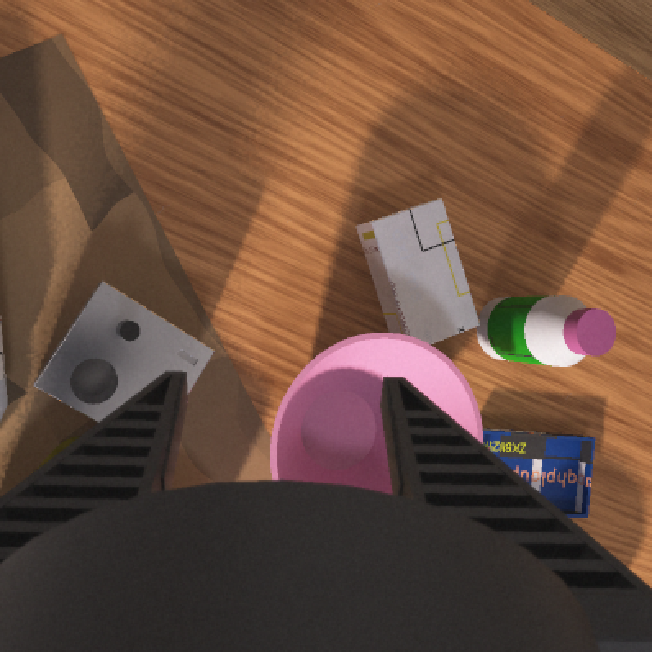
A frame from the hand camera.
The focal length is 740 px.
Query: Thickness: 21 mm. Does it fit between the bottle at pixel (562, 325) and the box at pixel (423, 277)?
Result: No.
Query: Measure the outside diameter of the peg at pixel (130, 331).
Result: 11 mm.
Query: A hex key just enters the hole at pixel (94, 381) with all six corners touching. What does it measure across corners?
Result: 26 mm.
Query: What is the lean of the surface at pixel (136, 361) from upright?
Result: 90 deg.
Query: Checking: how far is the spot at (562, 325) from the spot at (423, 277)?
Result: 96 mm.
